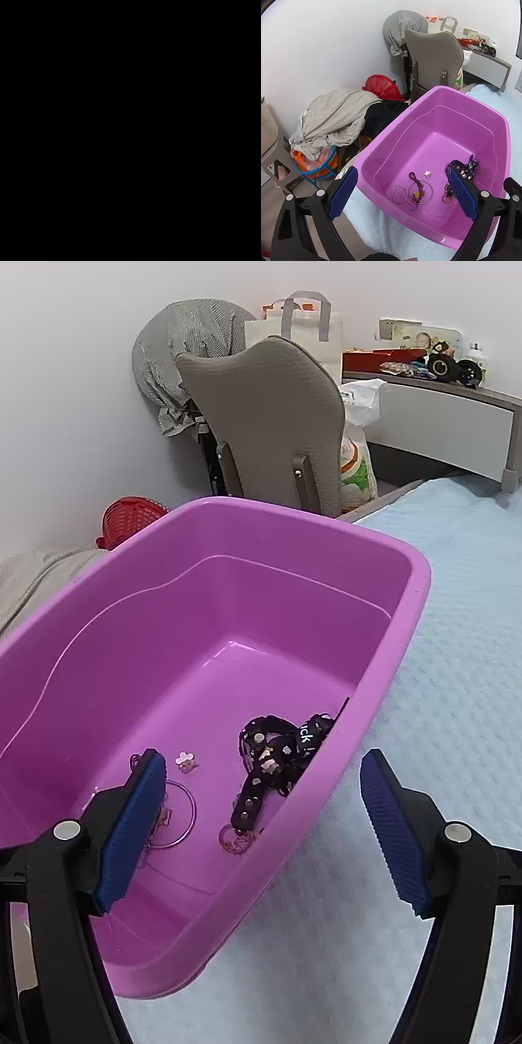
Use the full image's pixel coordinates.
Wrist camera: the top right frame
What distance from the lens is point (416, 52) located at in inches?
28.77

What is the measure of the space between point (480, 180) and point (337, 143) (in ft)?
2.464

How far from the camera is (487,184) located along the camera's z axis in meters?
0.192

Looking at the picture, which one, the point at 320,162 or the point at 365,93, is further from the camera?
the point at 365,93

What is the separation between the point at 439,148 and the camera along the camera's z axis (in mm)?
403

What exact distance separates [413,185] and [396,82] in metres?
1.234

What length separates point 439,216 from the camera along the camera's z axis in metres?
0.254

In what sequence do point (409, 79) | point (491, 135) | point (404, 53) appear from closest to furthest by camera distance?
1. point (491, 135)
2. point (404, 53)
3. point (409, 79)

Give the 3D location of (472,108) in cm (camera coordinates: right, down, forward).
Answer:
(24.0, -6.9, 30.8)

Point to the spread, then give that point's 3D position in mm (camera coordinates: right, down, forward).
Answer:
[383, 226], at (-29, 249, 247)

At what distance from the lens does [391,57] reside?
109.3cm

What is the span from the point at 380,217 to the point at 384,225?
0.023 metres

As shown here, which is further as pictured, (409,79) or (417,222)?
(409,79)

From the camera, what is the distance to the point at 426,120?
35.6cm

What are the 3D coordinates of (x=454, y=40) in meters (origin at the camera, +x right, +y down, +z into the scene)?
(0.307, -0.465, 0.441)

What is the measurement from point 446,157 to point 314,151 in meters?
0.741

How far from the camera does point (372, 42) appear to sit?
88.3 cm

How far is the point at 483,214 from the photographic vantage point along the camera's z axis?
0.042 meters
